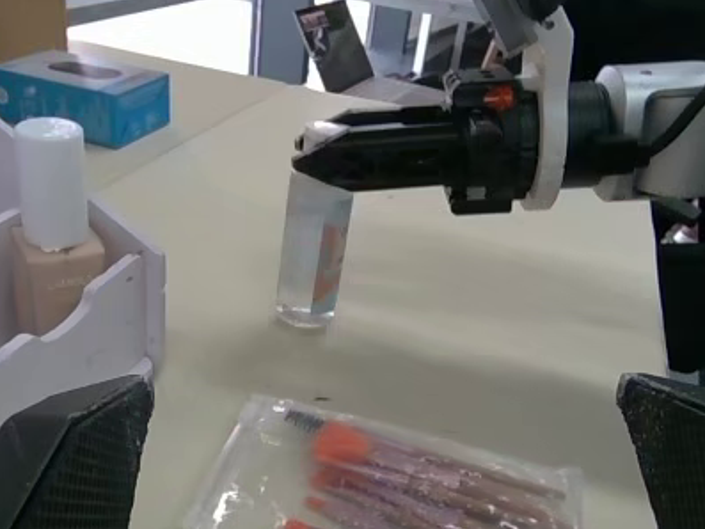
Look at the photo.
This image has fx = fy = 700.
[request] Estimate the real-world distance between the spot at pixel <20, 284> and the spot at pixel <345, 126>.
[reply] 15.5 centimeters.
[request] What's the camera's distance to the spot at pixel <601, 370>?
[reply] 36.9 centimeters.
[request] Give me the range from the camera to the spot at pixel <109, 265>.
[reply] 29.8 centimeters.
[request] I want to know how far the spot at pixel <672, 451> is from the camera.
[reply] 8.8 centimeters.
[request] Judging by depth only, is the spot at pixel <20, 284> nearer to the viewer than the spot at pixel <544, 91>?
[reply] Yep.
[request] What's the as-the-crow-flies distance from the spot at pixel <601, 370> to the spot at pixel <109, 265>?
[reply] 25.1 centimeters.
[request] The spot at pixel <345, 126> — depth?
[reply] 32.4 centimeters.
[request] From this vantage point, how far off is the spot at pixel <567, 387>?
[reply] 35.3 centimeters.
